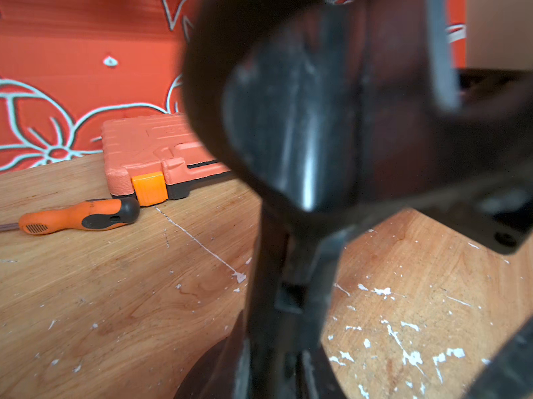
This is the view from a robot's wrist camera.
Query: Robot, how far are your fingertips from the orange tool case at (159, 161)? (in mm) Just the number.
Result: 253
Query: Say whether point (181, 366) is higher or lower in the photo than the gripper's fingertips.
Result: lower
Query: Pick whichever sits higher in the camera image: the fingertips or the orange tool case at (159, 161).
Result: the orange tool case at (159, 161)
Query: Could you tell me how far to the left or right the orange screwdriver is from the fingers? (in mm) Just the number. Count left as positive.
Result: 185
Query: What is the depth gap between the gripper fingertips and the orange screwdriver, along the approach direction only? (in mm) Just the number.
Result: 146
